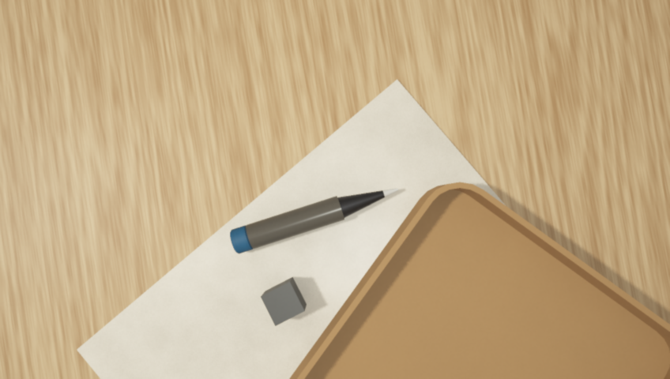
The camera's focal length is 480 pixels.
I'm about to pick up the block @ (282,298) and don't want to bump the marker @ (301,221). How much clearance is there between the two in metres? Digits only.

0.025

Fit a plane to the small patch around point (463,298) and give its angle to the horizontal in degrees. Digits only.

0

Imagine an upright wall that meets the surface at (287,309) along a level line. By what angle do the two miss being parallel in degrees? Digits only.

90

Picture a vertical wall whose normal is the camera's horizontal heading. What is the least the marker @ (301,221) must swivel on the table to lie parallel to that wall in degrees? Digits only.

18

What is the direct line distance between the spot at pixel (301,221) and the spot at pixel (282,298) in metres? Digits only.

0.048

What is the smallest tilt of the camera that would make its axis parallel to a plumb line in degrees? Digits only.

2

